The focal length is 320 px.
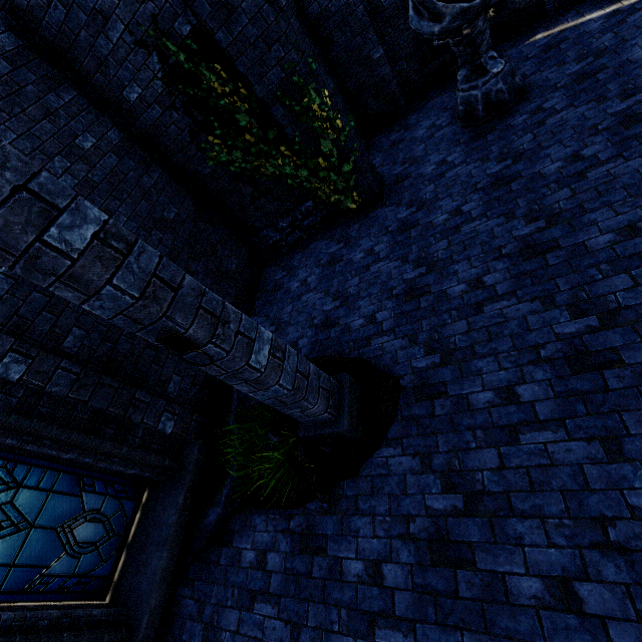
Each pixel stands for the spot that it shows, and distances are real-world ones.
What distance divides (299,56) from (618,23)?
198 inches

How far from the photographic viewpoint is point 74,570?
12.5 feet

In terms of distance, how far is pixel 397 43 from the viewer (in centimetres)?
692

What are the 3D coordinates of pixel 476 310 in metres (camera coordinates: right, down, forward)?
(1.87, -0.13, 3.85)

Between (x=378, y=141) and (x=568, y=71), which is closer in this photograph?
(x=568, y=71)

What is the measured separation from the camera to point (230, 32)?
4.45m

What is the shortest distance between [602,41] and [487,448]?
21.6ft

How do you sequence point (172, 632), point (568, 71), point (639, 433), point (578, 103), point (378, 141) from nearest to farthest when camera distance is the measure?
point (639, 433), point (172, 632), point (578, 103), point (568, 71), point (378, 141)

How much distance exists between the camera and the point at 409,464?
11.0 ft

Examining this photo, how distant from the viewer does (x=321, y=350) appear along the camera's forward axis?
510 cm

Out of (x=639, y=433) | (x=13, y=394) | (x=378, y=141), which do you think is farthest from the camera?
(x=378, y=141)

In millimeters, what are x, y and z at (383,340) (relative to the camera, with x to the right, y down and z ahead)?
(871, 272, 4457)

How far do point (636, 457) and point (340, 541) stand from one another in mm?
2697

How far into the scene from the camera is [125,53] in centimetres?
498

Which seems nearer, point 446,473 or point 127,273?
point 127,273

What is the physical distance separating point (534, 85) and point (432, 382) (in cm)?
553

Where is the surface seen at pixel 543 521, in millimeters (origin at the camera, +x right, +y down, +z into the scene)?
(1755, 1581, 2535)

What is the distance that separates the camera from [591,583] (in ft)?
7.30

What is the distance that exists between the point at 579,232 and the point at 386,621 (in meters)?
4.38

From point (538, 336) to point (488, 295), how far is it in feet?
2.55

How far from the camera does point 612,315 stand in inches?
118

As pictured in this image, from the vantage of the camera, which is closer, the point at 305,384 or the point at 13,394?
the point at 305,384

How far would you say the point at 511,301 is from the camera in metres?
3.66
